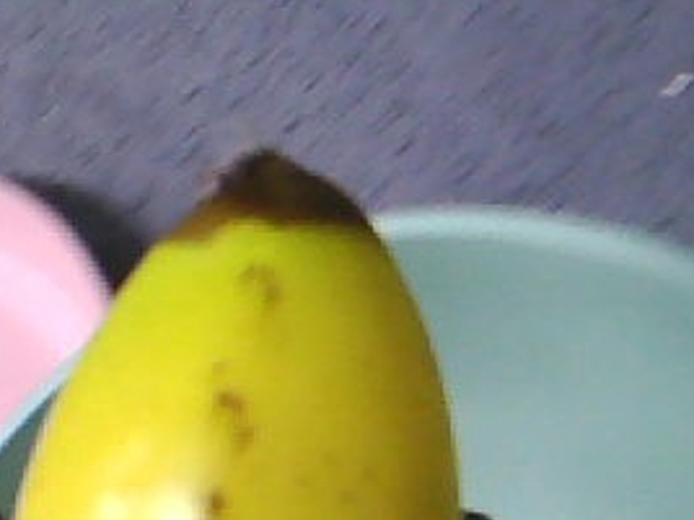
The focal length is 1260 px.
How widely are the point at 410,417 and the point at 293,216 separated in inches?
0.71

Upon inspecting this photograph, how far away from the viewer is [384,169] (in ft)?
1.085

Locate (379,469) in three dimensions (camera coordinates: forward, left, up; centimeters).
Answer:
(9.0, -0.2, -1.5)

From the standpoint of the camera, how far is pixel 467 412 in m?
0.247

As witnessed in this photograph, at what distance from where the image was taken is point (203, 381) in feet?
0.295

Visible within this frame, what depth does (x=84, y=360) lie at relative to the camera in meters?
0.100

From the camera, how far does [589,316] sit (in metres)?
0.205

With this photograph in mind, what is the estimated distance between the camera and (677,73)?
1.011 ft

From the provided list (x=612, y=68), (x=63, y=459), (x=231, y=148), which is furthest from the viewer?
(x=231, y=148)

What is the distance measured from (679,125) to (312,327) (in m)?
0.227

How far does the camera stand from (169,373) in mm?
91

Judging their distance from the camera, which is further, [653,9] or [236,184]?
[653,9]

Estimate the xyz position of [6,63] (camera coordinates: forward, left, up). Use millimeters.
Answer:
(402, 110, 64)

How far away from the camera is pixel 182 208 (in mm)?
352

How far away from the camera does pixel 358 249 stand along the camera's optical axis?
0.328 ft

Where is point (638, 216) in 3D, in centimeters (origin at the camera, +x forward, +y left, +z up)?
(30.0, -6.5, 1.0)

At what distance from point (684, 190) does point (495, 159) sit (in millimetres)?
45

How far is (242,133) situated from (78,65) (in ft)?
0.227

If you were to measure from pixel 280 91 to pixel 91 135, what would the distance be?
0.208 ft

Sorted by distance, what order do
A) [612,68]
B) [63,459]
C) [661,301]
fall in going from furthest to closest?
[612,68], [661,301], [63,459]

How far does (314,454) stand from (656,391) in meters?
0.136

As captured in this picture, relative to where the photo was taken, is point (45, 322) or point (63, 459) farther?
point (45, 322)
